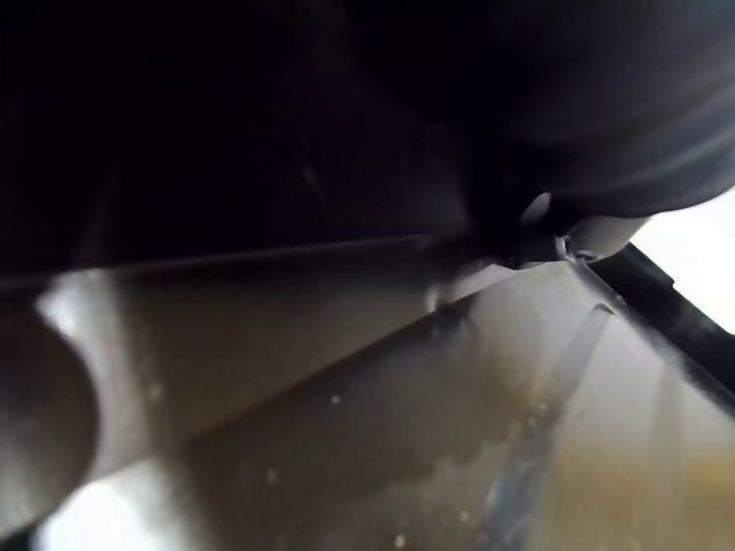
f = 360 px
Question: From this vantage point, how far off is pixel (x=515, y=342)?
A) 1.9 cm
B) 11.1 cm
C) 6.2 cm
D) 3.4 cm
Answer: B)

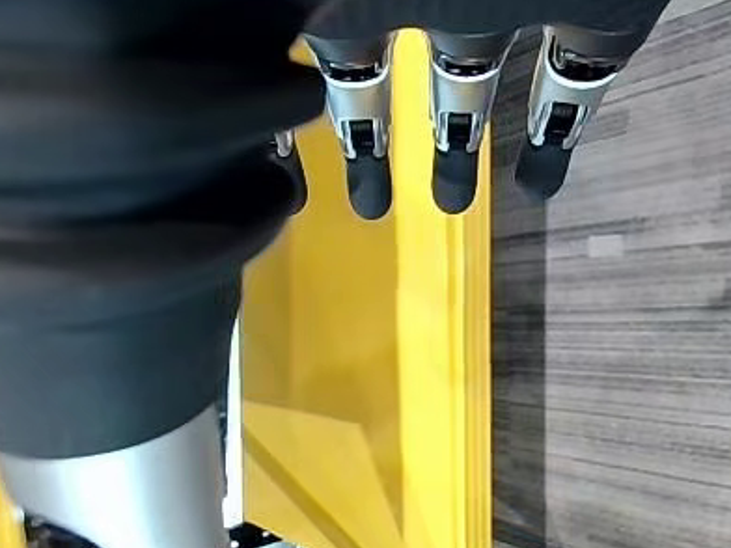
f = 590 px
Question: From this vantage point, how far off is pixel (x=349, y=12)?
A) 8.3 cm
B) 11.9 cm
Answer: A)

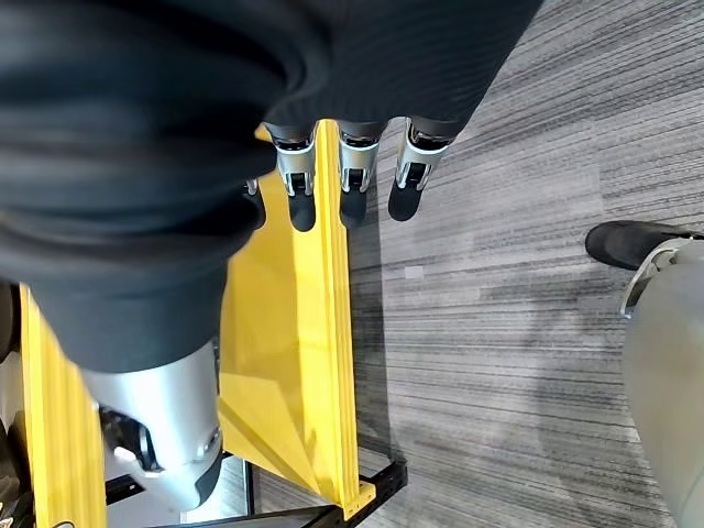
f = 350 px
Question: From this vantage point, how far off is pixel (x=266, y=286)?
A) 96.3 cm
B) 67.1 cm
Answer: B)

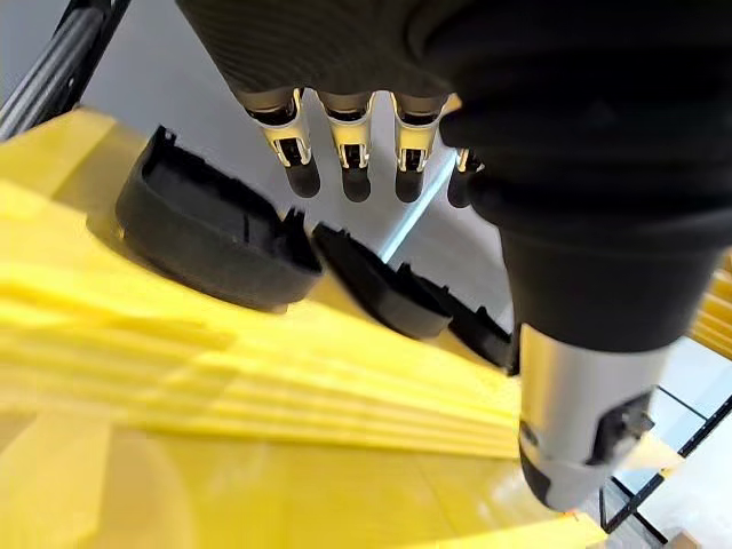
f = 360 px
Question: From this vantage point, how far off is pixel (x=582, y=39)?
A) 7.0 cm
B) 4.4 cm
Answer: B)

